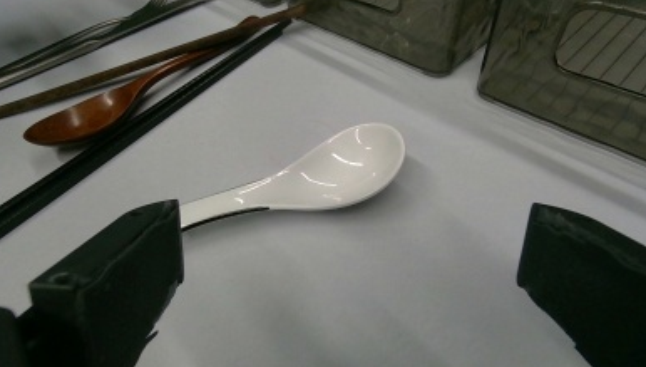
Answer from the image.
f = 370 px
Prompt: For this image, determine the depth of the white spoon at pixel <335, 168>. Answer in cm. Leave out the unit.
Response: 17.1

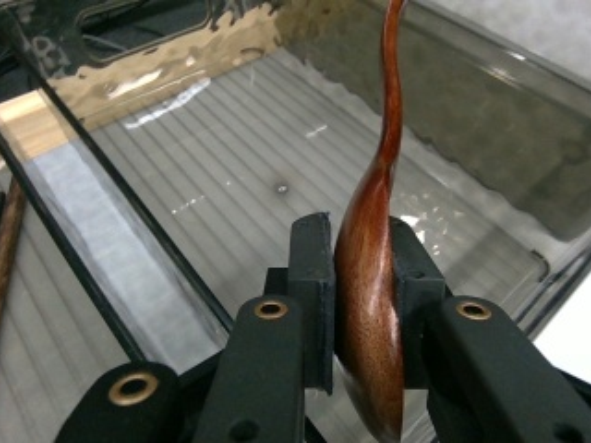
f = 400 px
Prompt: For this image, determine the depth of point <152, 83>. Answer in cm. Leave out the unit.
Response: 26.7

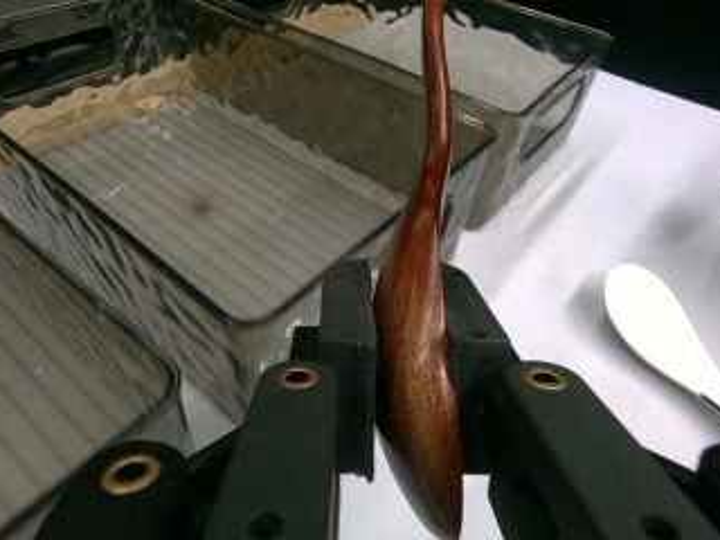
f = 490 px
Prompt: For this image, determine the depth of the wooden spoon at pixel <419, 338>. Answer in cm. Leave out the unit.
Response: 8.0

